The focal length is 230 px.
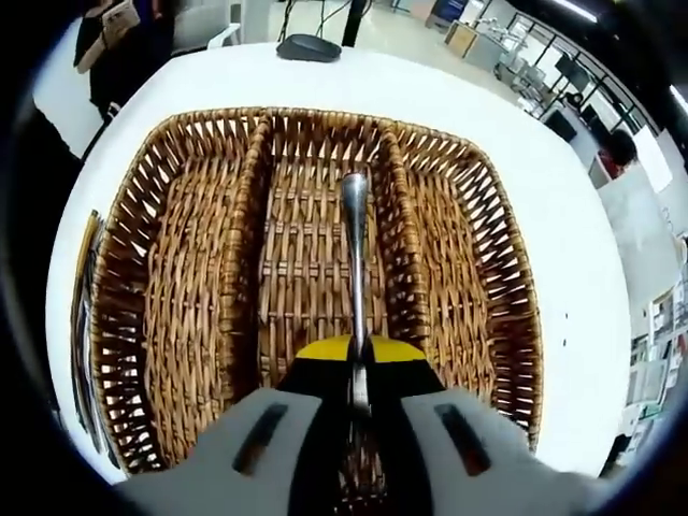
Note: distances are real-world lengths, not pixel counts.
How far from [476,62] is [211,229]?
4.98m

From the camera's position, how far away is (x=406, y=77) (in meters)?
0.28

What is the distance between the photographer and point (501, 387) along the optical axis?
4.61 inches

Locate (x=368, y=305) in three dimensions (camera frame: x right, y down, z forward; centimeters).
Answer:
(0.8, 4.0, 13.4)

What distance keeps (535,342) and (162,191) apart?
28.5cm

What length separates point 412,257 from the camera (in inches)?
4.40

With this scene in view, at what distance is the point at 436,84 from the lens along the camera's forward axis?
29.4 centimetres

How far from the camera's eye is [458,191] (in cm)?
18.4

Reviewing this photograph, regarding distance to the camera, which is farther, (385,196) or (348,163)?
(348,163)

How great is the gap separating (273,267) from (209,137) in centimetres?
11.0

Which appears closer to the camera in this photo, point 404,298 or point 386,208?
point 404,298

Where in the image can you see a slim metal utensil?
[355, 231]

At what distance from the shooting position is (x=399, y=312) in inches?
4.72

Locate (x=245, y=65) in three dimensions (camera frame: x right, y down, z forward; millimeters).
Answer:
(-158, -253, 225)

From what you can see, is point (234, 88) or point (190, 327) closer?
point (190, 327)

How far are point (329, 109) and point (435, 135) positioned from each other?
0.391 feet

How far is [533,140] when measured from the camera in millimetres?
324

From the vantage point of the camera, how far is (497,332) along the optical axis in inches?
5.30
